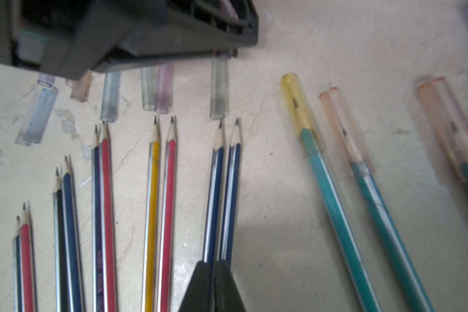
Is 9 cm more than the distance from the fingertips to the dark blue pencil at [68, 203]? no
